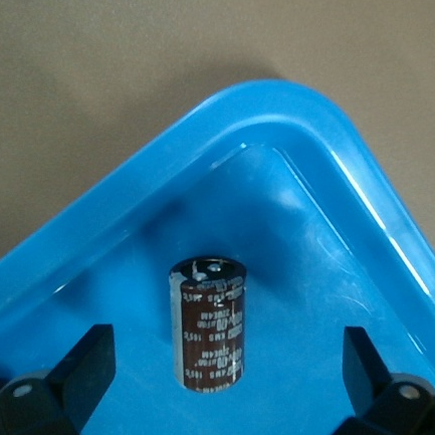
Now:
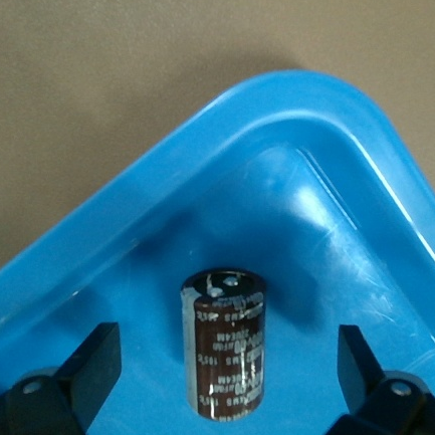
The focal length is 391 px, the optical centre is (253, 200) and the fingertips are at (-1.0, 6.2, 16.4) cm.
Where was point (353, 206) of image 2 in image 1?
[325, 201]
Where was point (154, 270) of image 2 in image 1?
[145, 256]
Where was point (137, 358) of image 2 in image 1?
[129, 338]
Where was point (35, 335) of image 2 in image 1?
[37, 314]
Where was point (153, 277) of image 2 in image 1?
[144, 262]
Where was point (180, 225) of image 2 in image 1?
[169, 215]
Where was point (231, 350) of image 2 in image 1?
[214, 328]
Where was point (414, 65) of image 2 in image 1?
[380, 73]
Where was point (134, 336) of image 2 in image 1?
[126, 317]
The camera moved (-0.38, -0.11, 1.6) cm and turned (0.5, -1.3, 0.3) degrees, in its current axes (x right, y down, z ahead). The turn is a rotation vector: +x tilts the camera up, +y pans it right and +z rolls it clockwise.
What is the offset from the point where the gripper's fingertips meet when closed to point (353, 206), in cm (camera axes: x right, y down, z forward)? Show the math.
Same point in image 1: (325, 201)
Lens distortion: small
Corrected for the turn = (325, 201) rotated by (-0.5, 1.3, -0.3) degrees = (334, 204)
Disparity in x = 334 - 353 = -19 px
Pixels from centre = 334 - 253 = 81 px
Depth = (focal length × move right - pixels from centre × move ahead) / disparity = (391 × (-0.38) - 81 × 1.6) / (-19) = (-148.58 - 129.6) / (-19) = -278.18 / (-19) = 14.6 cm
Right of the camera = (x - centre x) × depth / focal length = (353 - 253) × 14.6 / 391 = 3.7 cm
Down from the camera = (y - centre y) × depth / focal length = (206 - 200) × 14.6 / 391 = 0.2 cm
From the fingertips = (right, down, depth) - fingertips = (3.7, 0.2, 14.6) - (-1.0, 6.2, 16.4) = (4.7, -6.0, -1.8) cm
Between the fingers? no
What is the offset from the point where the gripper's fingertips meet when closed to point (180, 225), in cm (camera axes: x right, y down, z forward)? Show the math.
Same point in image 1: (169, 215)
Lens distortion: small
Corrected for the turn = (169, 215) rotated by (-0.5, 1.3, -0.3) degrees = (178, 219)
Disparity in y = 219 - 225 = -6 px, too small to triangulate
Depth ≈ 14.7 cm
Right of the camera = (x - centre x) × depth / focal length = (180 - 253) × 14.7 / 391 = -2.7 cm
Down from the camera = (y - centre y) × depth / focal length = (225 - 200) × 14.7 / 391 = 0.9 cm
From the fingertips = (right, down, depth) - fingertips = (-2.7, 0.9, 14.7) - (-1.0, 6.2, 16.4) = (-1.7, -5.3, -1.7) cm
Between the fingers? no
